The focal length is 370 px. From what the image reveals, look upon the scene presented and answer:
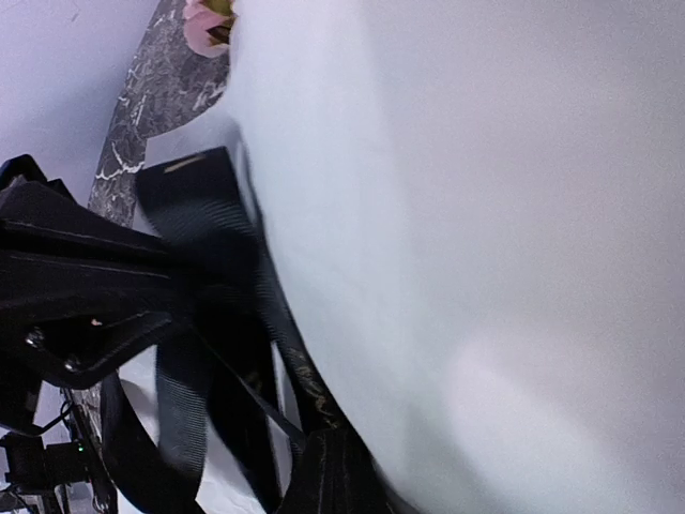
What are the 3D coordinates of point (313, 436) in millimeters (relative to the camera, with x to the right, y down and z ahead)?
(-5, 45, 86)

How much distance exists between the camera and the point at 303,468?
0.07 m

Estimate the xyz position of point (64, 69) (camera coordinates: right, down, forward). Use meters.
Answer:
(-0.399, -0.281, 0.394)

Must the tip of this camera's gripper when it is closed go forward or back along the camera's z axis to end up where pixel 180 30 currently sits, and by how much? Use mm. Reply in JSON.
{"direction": "forward", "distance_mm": 237}

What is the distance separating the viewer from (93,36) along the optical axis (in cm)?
40.6

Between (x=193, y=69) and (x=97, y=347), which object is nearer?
(x=97, y=347)

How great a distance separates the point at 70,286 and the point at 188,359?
2.30 inches

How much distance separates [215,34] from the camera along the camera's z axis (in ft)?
0.60

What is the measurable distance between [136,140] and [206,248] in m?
0.33

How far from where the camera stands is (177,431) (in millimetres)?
134

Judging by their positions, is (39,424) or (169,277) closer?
(169,277)

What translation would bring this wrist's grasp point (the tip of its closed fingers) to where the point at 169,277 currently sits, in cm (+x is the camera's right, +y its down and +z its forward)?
(-4.7, -4.6, 0.3)

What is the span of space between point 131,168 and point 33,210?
299 mm

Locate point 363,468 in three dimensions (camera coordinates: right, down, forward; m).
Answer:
(0.007, 0.046, 0.072)

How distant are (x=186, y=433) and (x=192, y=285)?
7.4 centimetres

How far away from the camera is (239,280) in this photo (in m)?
0.12

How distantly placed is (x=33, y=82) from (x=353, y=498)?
2.017 feet

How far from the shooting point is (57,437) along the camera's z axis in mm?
522

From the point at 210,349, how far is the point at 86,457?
0.48 meters

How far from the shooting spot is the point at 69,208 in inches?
3.76

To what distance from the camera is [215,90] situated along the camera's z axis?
25.5 centimetres

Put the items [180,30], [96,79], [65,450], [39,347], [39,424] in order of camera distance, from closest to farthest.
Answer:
1. [39,347]
2. [180,30]
3. [65,450]
4. [96,79]
5. [39,424]

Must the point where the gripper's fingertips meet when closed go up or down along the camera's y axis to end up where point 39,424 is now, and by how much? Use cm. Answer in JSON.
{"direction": "down", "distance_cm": 28.6}

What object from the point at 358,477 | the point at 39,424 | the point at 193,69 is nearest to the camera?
the point at 358,477

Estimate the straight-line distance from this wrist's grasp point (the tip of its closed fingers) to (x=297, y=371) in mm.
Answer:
24

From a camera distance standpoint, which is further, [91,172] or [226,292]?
[91,172]

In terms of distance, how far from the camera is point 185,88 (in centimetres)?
29.1
